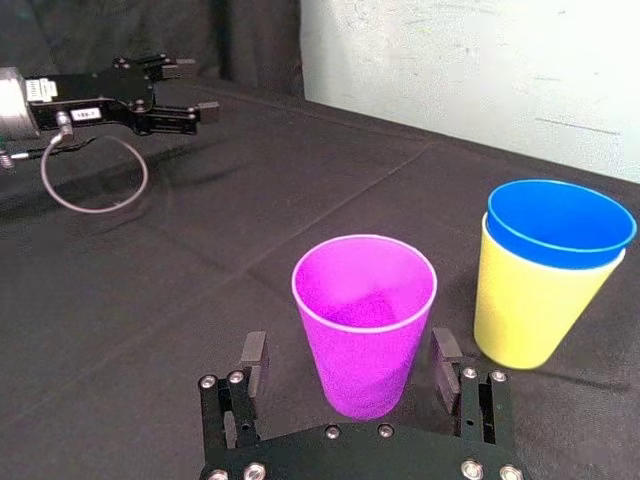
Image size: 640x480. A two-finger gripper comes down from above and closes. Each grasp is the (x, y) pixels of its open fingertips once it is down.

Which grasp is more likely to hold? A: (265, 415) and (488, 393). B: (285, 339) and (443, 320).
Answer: B

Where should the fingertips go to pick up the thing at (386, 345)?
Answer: [[276, 318], [452, 323]]

